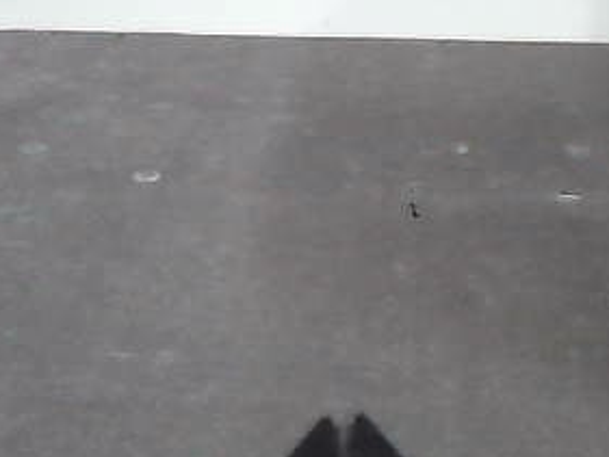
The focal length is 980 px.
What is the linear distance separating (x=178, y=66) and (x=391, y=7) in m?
0.17

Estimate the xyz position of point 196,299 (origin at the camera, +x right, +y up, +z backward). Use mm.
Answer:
(-46, -30, -422)

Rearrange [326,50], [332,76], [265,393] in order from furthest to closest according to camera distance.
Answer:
[326,50] → [332,76] → [265,393]

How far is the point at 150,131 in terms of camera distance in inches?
23.14

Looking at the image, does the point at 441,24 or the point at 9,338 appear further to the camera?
the point at 441,24

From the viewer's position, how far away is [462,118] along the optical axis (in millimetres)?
598

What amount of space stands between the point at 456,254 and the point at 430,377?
96 mm

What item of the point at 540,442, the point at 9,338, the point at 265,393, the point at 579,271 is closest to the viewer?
the point at 540,442

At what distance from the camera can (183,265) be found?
0.45 metres

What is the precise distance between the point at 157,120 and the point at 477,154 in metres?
0.20

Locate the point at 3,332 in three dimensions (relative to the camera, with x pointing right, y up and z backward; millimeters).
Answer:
(-121, -42, -403)

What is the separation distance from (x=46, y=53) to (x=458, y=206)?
14.40 inches

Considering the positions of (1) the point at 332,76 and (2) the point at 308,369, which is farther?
(1) the point at 332,76

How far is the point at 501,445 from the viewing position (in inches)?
13.24

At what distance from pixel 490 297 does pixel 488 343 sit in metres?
0.03

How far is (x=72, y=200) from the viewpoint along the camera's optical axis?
1.663 ft

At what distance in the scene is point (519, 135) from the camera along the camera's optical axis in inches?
22.56

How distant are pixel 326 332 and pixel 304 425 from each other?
58mm

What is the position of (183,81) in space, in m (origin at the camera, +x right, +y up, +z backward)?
(-0.082, 0.099, -0.664)

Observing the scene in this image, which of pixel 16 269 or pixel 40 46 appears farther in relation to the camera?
pixel 40 46

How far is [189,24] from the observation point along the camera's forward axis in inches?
29.48

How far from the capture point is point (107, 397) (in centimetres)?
36.4

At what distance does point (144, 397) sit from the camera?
0.36 meters
